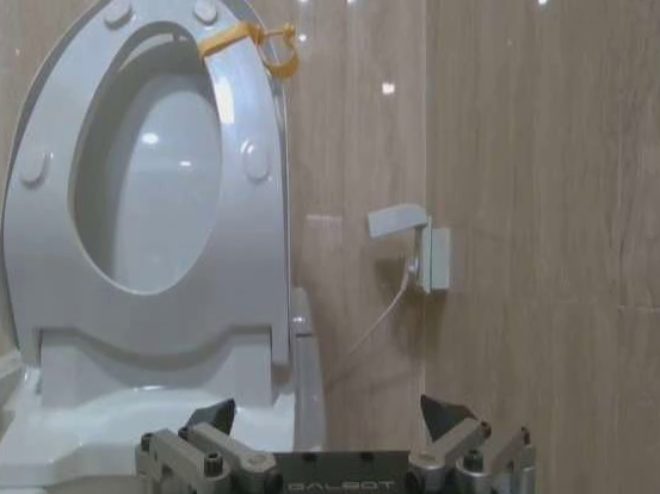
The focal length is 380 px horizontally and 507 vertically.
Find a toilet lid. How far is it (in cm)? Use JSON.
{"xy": [140, 255], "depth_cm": 55.3}
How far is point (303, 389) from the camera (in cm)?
62.1
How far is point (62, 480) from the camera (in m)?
0.48
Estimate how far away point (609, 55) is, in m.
0.34
